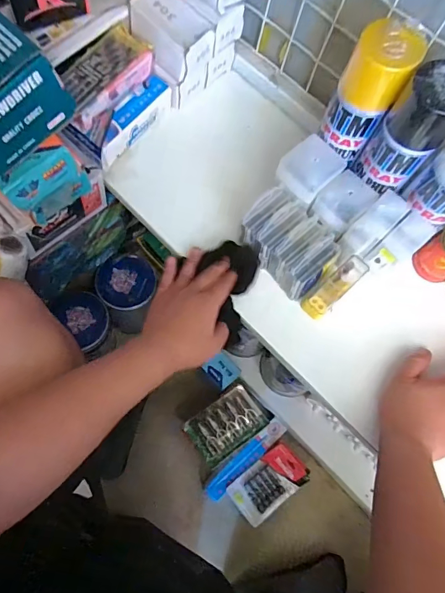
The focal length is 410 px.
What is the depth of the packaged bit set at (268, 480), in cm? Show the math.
Opposite edges: (238, 511), (298, 457)
True size ≈ 15.7 cm
Size in the image = √((298 − 238)² + (511 − 457)²) = 81 px
Depth = focal length × true size / size in the image = 410 × 15.7 / 81 = 79.5 cm
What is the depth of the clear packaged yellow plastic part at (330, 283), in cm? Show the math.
Opposite edges: (361, 258), (306, 314)
True size ≈ 9.6 cm
Size in the image = √((361 − 306)² + (314 − 258)²) = 78 px
Depth = focal length × true size / size in the image = 410 × 9.6 / 78 = 50.5 cm
